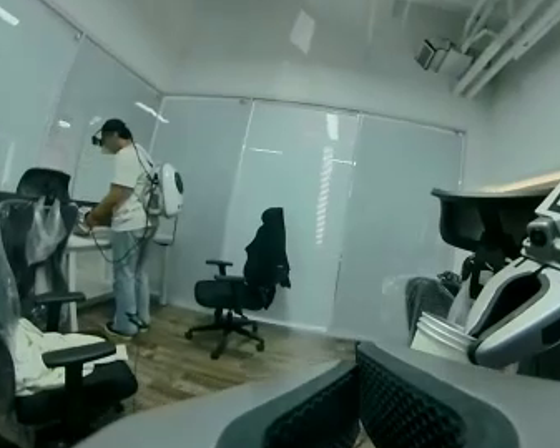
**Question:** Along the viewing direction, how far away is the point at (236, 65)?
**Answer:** 267.1 cm

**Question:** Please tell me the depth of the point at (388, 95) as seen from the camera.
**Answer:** 228.8 cm

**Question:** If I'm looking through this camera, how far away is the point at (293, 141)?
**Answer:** 251.0 cm

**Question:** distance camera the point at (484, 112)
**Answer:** 200.3 cm

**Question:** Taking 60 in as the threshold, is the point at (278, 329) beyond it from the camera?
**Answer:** yes

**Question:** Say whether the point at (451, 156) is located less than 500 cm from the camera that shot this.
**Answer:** yes

